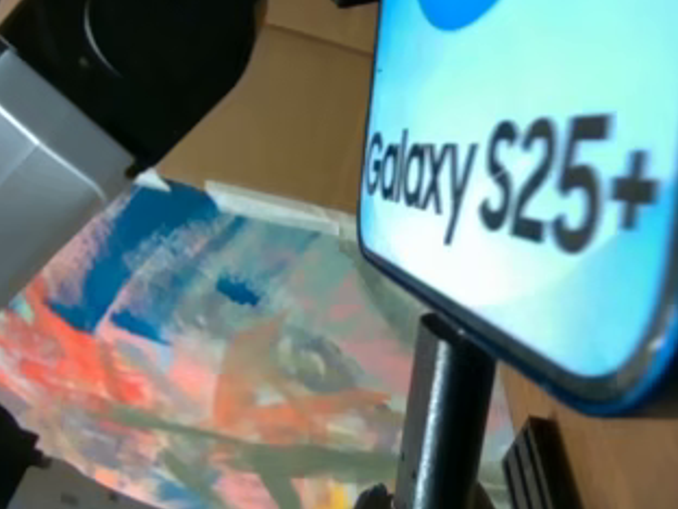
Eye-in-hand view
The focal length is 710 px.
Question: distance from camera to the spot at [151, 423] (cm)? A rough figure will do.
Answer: Its depth is about 110 centimetres.

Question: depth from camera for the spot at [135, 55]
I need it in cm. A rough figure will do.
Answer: It's roughly 21 centimetres from the lens.

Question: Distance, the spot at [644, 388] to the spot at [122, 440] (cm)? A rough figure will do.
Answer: Around 117 centimetres.

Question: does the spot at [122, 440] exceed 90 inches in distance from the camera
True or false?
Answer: False.

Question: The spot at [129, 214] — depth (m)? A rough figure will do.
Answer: Roughly 0.90 metres.

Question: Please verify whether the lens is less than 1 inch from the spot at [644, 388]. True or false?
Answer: False.

